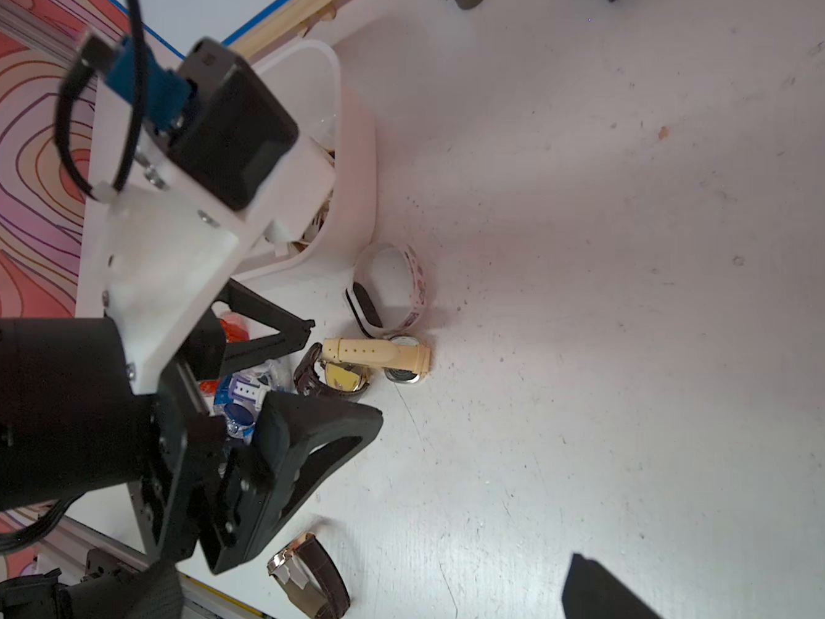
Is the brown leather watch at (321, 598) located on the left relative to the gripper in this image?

Yes.

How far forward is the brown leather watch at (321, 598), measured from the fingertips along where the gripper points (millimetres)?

146

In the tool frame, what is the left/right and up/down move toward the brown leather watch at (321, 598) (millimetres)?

left by 48, down by 222

